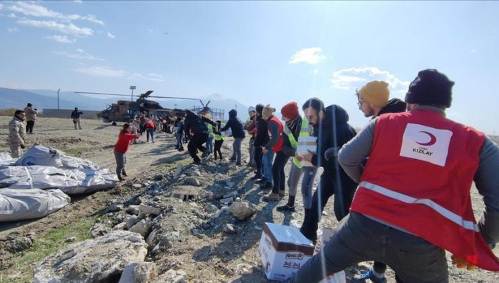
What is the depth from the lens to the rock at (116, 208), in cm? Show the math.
Edge pixels: (107, 207), (123, 207)
True size parallel to the image plane ≈ 30.3 cm
Size in the image = 123 - 107 = 16 px
Focal length ≈ 280 px
Depth = focal length · true size / size in the image = 280 · 30.3 / 16 = 530.2 cm
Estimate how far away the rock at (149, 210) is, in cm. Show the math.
Edge pixels: (138, 208), (160, 210)
True size parallel to the image plane ≈ 37.1 cm
Size in the image = √((160 - 138)² + (210 - 208)²) = 22 px
Depth = focal length · true size / size in the image = 280 · 37.1 / 22 = 472.2 cm
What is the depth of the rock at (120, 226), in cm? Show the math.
Edge pixels: (112, 228), (126, 227)
True size parallel to the image plane ≈ 23.0 cm
Size in the image = √((126 - 112)² + (228 - 227)²) = 14 px
Depth = focal length · true size / size in the image = 280 · 23.0 / 14 = 460.0 cm
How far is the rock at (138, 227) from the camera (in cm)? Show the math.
Edge pixels: (128, 228), (145, 235)
True size parallel to the image plane ≈ 27.4 cm
Size in the image = √((145 - 128)² + (235 - 228)²) = 18 px
Depth = focal length · true size / size in the image = 280 · 27.4 / 18 = 426.2 cm
